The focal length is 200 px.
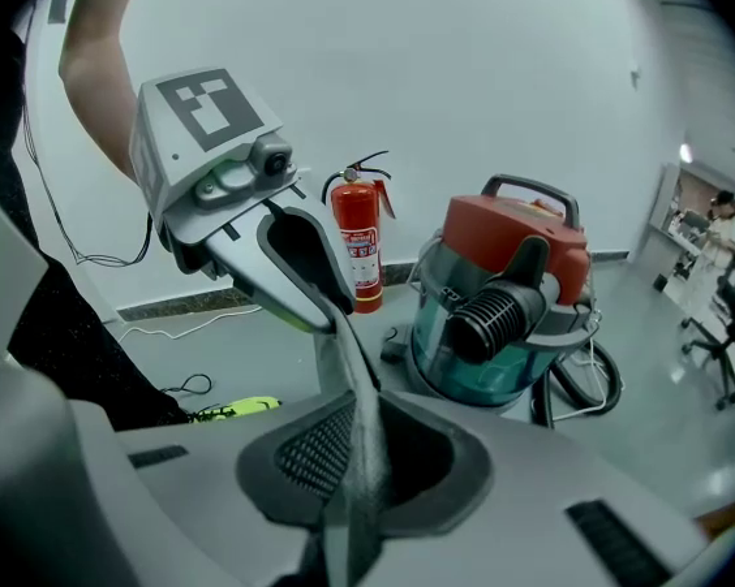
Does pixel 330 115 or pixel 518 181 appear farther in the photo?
pixel 330 115

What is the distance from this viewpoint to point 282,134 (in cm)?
42.5

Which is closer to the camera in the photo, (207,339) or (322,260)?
(322,260)

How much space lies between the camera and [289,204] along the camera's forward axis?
0.439ft

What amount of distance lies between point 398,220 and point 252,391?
2.246 ft

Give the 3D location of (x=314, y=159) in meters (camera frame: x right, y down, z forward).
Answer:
(-0.149, -0.381, 0.483)

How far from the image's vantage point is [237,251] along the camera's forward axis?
10.1 centimetres

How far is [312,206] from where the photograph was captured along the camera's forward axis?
0.484 ft

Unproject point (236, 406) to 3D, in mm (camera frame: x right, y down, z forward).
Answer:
(-303, 262, 364)

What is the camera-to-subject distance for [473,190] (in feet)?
1.937

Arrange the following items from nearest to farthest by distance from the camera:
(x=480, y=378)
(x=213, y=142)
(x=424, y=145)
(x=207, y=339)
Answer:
(x=213, y=142), (x=480, y=378), (x=424, y=145), (x=207, y=339)

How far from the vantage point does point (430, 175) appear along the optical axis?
54.8cm

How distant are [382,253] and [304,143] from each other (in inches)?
17.04

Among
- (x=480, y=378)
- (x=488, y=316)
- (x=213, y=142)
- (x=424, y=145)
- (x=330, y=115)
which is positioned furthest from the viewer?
(x=424, y=145)

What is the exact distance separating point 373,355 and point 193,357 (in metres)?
0.622

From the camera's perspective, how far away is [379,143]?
1.570ft

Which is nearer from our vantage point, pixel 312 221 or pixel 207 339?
pixel 312 221

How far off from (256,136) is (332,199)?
1.359ft

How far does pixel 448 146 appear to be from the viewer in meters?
0.494

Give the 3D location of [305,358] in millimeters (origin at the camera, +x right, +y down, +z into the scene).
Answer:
(-182, 191, 543)

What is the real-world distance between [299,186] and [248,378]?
0.559 metres

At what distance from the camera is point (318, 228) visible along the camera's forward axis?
0.146m

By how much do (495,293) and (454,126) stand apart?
0.608 metres
